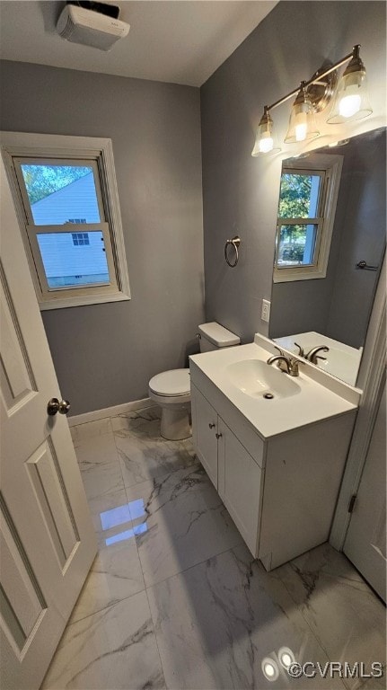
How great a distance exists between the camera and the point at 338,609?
117 cm

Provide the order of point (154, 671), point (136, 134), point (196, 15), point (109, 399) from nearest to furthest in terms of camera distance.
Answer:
point (154, 671)
point (196, 15)
point (136, 134)
point (109, 399)

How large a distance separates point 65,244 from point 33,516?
5.62ft

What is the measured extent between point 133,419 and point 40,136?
205 centimetres

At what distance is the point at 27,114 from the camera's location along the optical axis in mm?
1639

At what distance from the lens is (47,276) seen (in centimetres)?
203

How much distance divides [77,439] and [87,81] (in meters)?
2.38

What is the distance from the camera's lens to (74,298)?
206cm

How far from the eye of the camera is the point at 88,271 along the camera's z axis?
214cm

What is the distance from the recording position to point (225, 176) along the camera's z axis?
181 centimetres

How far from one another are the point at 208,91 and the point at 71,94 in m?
0.84

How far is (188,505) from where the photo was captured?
163 cm

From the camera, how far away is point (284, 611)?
1.17 metres

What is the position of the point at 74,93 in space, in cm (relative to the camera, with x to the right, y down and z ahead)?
(-70, -149, 170)

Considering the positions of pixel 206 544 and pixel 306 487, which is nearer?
pixel 306 487

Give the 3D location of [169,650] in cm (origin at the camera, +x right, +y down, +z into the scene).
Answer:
(-9, 115, 107)

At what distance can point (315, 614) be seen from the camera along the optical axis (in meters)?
1.16

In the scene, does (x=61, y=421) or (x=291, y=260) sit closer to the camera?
(x=61, y=421)

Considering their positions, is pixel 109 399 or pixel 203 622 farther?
pixel 109 399

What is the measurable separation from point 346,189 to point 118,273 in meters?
1.59

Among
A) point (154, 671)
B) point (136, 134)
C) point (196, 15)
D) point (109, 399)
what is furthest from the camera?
point (109, 399)

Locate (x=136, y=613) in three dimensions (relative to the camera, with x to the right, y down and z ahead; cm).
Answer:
(-24, 111, 118)

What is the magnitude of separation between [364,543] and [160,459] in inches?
48.3
